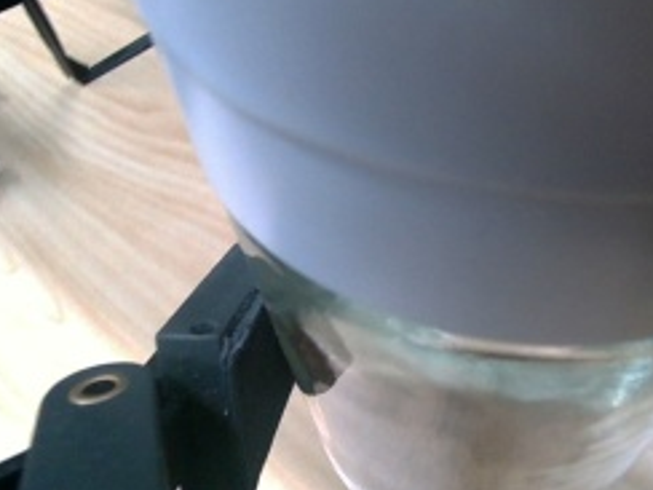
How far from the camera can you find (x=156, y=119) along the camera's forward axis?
15.10 inches

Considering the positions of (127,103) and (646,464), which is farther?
(127,103)

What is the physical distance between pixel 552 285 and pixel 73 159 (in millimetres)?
364

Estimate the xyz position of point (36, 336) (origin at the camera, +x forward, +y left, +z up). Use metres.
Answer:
(0.287, 0.128, -0.040)

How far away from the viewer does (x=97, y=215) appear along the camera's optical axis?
334 mm

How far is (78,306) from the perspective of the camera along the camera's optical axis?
29.4 cm

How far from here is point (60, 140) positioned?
1.251 feet

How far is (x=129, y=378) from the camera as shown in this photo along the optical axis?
0.226ft

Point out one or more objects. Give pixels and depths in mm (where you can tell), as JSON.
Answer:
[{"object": "jar", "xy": [485, 435]}, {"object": "white lid", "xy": [549, 103], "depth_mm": 37}]

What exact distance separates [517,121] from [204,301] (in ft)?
0.179

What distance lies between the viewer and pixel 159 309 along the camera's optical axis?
0.937 ft

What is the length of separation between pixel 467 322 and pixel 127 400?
0.121 feet

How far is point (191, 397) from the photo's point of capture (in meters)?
0.074

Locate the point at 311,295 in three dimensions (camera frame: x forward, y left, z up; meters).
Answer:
(0.065, 0.001, -0.006)

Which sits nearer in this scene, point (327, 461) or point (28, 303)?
point (327, 461)

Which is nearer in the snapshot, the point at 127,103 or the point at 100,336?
the point at 100,336

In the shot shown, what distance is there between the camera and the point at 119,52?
0.439 m

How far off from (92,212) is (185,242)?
6.1 cm
